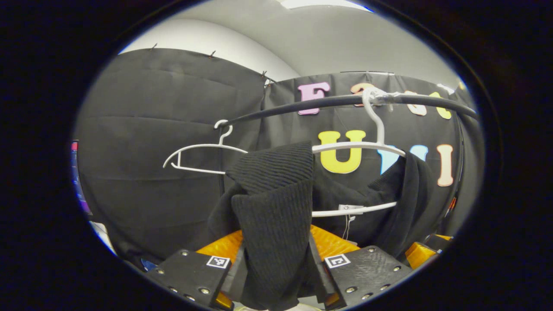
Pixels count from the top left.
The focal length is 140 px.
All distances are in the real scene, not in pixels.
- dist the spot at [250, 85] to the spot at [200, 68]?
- 59.9 cm
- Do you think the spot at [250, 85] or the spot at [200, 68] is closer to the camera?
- the spot at [200, 68]
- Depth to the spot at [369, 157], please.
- 76.5 cm
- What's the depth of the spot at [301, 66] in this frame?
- 230.1 cm
